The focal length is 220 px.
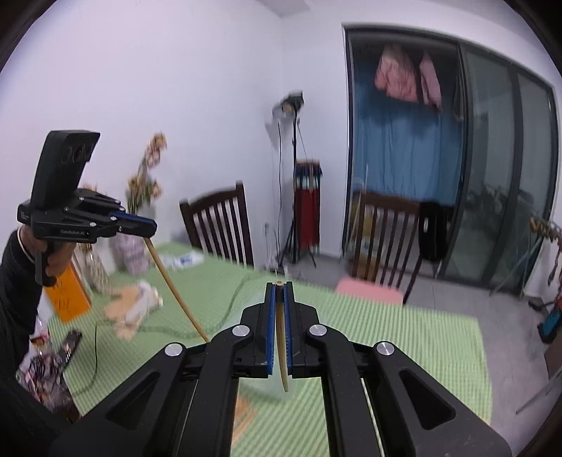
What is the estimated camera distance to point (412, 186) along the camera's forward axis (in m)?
2.578

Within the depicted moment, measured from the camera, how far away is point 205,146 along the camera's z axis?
44.43 inches

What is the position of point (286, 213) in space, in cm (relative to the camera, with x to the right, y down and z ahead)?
(6.1, -17.8, 201.2)

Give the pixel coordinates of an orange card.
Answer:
[69, 291]

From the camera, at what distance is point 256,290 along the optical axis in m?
0.696

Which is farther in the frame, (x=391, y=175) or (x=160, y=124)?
(x=391, y=175)

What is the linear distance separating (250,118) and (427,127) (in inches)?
92.19

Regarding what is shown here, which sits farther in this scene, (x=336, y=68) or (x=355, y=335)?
(x=336, y=68)

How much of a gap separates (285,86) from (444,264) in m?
2.262

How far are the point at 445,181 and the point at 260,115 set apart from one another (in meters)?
2.526

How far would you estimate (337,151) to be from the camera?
5.645ft

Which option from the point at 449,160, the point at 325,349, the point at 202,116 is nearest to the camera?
the point at 325,349

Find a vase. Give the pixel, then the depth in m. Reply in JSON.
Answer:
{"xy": [129, 246], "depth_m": 0.691}

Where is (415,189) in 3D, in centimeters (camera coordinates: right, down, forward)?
(190.9, -60.9, 256.9)

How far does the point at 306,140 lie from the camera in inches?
68.11

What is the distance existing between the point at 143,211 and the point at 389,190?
294.4 cm

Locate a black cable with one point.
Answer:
(94, 351)

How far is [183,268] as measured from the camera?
31.87 inches

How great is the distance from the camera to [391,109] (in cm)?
225.0

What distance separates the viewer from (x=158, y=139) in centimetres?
65.1
